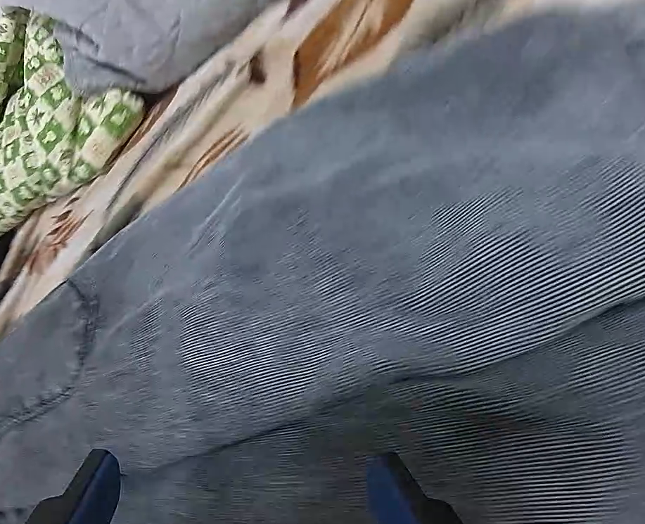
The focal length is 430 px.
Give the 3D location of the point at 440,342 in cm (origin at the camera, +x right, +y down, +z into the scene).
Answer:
(3.8, 2.4, 13.1)

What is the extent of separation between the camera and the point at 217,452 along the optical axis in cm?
16.5

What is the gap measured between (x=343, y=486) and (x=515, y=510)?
0.060 metres

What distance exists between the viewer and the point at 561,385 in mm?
110

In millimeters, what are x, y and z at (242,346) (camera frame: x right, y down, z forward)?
(-32, 34, 168)

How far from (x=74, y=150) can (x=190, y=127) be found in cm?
22.7

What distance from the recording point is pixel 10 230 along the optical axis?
2.052 ft

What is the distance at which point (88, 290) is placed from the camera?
25.9cm

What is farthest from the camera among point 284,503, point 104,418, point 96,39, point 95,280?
point 96,39

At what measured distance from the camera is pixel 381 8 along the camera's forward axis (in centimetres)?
32.7

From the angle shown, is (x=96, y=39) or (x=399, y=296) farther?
(x=96, y=39)

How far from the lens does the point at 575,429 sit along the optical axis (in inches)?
4.03

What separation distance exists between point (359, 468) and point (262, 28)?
1.527ft

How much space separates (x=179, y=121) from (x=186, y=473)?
0.388 meters

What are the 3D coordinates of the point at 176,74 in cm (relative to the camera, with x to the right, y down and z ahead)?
(-17.4, -25.1, 50.3)

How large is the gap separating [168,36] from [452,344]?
1.625ft

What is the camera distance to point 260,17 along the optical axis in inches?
18.23

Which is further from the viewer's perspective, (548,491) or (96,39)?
(96,39)

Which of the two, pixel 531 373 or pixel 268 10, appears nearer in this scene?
pixel 531 373

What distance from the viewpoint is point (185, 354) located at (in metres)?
0.182

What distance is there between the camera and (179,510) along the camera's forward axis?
0.157 m

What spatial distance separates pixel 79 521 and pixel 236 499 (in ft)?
0.291

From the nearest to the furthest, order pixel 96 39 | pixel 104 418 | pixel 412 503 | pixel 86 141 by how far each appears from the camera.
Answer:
pixel 412 503 < pixel 104 418 < pixel 96 39 < pixel 86 141
